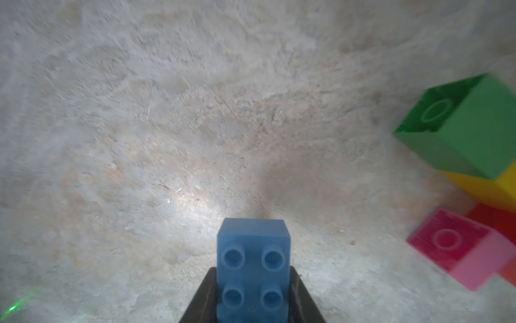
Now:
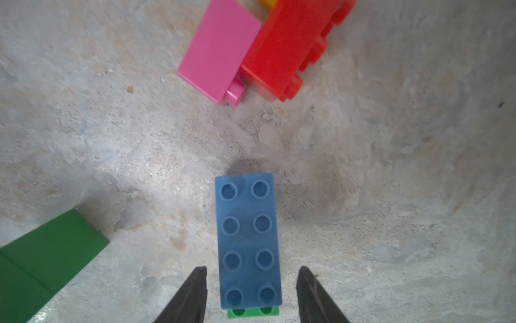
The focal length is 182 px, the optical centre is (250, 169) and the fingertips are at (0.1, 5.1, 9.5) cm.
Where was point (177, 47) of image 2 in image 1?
[396, 218]
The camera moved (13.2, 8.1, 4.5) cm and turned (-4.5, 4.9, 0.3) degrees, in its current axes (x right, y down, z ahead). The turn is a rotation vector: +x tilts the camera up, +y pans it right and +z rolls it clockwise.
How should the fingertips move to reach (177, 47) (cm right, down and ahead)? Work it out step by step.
In image 1: (396, 218)
Lens distortion: small
Corrected for the turn = (396, 218) rotated by (4.5, -4.9, -0.3) degrees = (370, 200)
Disparity in x = 370 - 177 = 193 px
Pixels from centre = 370 - 250 = 120 px
Depth = (focal length × move right - pixels from centre × move ahead) / disparity = (182 × 13.2 - 120 × 4.5) / 193 = (2402.4 - 540) / 193 = 1862.4 / 193 = 9.6 cm
Right of the camera ≈ -3.9 cm
Down from the camera ≈ -6.1 cm
Offset = (right, down, depth) - fingertips = (-3.9, -6.1, 9.6) - (0.1, 5.1, 9.5) = (-4.0, -11.2, 0.1) cm
Between the fingers? no
